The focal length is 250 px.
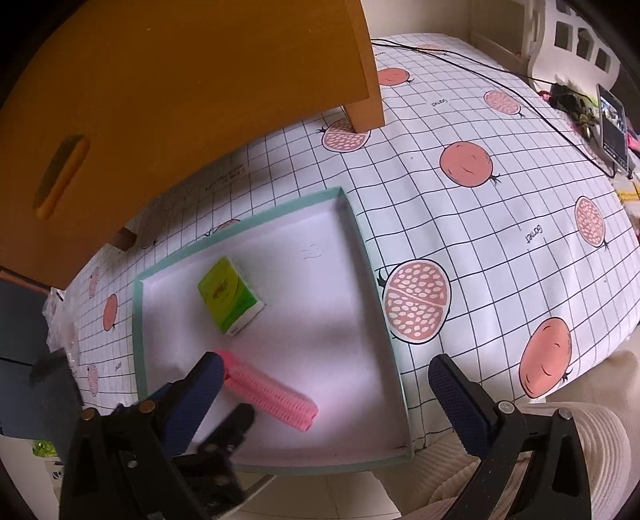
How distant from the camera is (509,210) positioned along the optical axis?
192 mm

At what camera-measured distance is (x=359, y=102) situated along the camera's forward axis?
21.8 centimetres

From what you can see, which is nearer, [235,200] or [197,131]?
[197,131]

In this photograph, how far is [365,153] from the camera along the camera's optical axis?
0.255m

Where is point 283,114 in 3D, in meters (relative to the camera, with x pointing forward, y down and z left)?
(0.121, -0.099, 0.025)

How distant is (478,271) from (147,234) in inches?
18.36

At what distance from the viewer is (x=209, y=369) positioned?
8.8cm

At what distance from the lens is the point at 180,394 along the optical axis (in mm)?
68

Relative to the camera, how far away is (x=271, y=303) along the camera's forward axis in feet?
0.768

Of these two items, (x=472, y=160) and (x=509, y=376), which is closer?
(x=509, y=376)

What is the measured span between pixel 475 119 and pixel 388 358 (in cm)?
31.5

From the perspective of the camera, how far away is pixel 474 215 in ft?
0.667

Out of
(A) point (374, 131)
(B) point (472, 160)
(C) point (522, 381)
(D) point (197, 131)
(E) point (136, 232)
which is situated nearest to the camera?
(D) point (197, 131)

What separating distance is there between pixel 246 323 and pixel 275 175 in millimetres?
180

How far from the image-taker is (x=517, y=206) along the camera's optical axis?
0.624 feet

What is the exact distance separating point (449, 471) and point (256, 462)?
0.179 m

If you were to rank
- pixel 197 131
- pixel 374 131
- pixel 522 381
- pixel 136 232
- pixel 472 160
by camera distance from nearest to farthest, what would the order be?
pixel 197 131 < pixel 522 381 < pixel 472 160 < pixel 374 131 < pixel 136 232

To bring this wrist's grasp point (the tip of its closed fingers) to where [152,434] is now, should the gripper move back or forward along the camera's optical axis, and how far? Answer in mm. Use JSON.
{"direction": "back", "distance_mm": 82}

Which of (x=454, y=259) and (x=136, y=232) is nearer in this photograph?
(x=454, y=259)

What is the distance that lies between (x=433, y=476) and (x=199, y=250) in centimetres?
32.9

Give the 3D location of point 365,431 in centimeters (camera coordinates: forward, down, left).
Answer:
(17.8, 12.6, -3.4)

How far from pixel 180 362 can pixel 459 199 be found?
0.360m

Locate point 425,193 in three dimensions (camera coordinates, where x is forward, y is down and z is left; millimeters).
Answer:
(222, -88, -100)

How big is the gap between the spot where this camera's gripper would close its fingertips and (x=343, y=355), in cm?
8.3

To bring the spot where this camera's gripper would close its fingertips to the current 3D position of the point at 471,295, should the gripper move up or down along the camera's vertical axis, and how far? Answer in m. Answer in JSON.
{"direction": "up", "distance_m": 0.025}

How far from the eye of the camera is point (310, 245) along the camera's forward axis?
0.786 feet

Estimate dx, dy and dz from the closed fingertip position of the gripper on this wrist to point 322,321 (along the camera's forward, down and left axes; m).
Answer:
(0.089, 0.000, 0.003)
